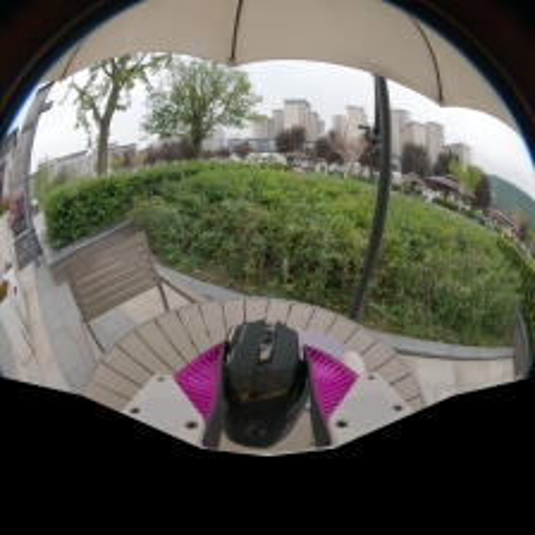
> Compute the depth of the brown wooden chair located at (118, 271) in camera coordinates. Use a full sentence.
The z-distance from the camera to the brown wooden chair located at (118, 271) is 81.1cm.
